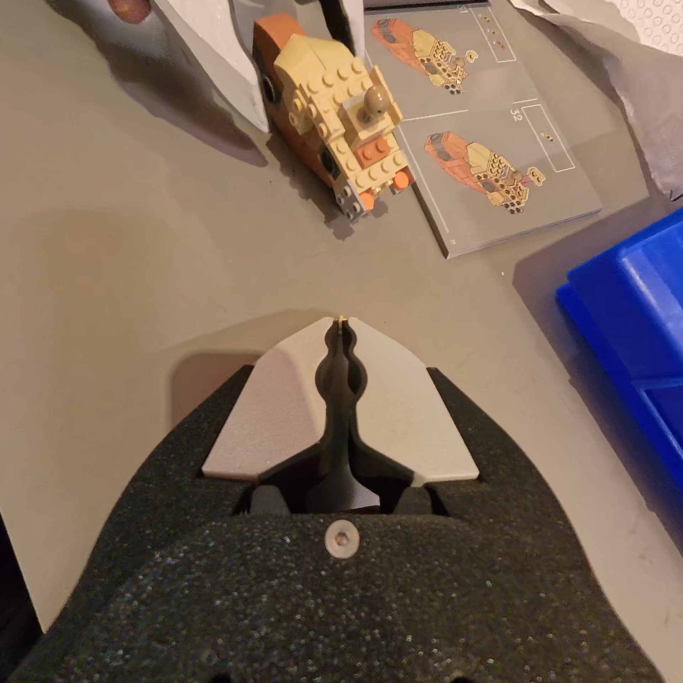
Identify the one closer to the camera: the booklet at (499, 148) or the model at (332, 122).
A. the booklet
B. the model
B
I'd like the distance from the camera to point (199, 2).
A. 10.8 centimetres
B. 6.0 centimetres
A
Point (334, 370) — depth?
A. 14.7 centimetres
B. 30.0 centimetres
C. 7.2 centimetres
A
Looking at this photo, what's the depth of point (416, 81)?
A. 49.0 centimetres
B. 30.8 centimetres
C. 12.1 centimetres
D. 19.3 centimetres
D
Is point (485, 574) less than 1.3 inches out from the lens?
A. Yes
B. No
B
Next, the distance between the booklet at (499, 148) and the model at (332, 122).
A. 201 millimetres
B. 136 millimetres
B
